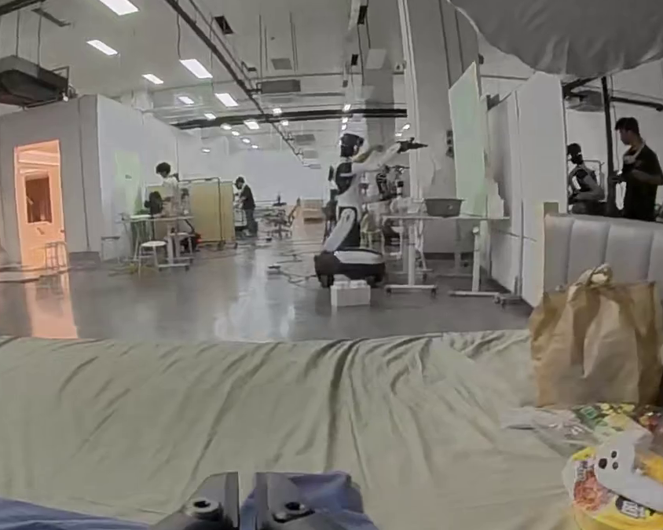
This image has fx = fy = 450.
Work out how far the point at 417,512 is from the camera's viewpoint. Report lengths in m. A rough figure will do.

0.5

If you measured from the camera, how much farther would the point at 287,182 be than the point at 358,347, in m? A rough figure will do.

6.7

distance from camera to the point at 52,205, in m? A rough figure will do.

6.8

Which of the point at 27,138 and the point at 490,363 is at the greater distance from the camera?

point at 27,138

For this image, determine the depth of the point at 552,385. Report lengths in m. A rough figure will do.

0.8

For the log: distance between the point at 552,385 and the point at 358,347, in m? A rough figure will do.

0.6

Give me the direct distance from the point at 27,138 to the point at 287,182. Report lengths in m. A rough figure will do.

4.8

